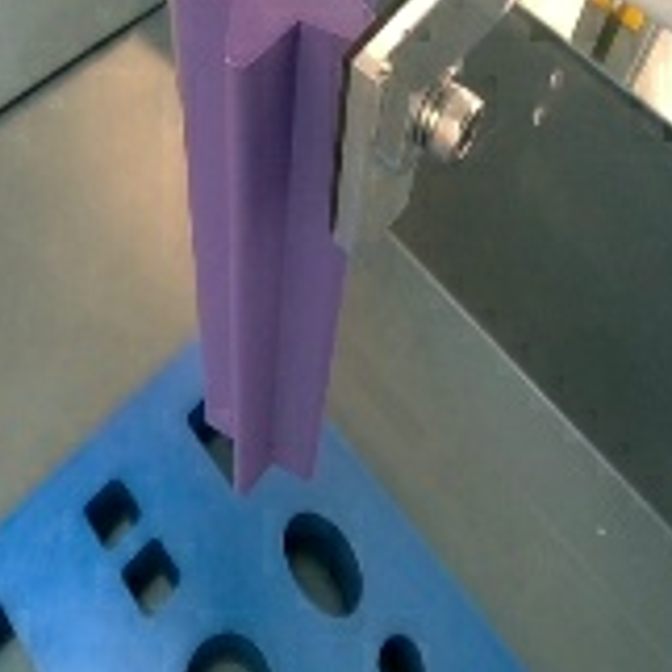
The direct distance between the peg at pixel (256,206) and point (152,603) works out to 26.0 cm.
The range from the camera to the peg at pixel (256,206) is 14.0 cm.
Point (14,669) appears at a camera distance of 32.5 cm.
